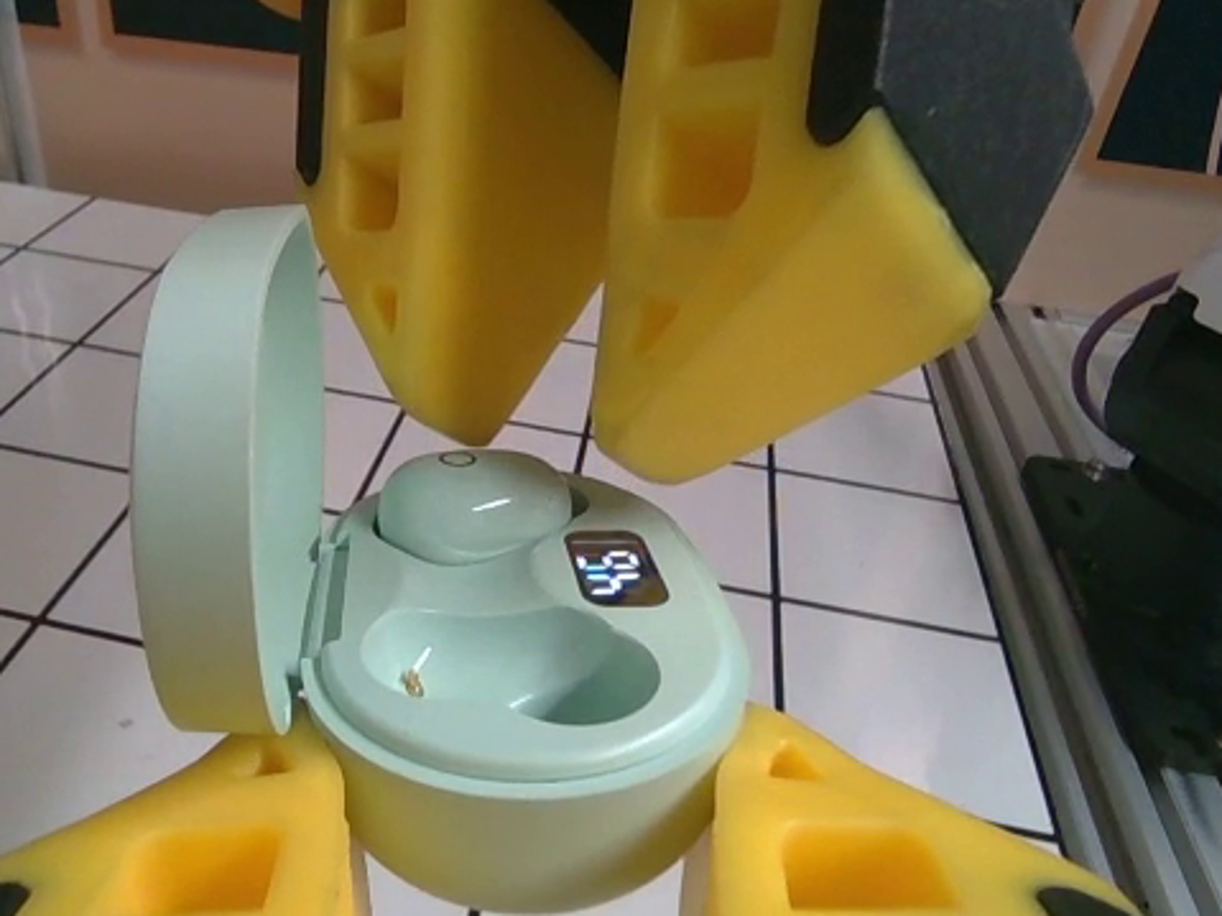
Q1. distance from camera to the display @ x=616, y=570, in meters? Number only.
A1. 0.099

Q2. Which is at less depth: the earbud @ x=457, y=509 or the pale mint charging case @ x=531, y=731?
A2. pale mint charging case

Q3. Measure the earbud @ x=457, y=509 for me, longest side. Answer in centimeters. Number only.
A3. 2.1

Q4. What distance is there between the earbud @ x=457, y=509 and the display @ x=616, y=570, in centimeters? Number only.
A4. 1.8

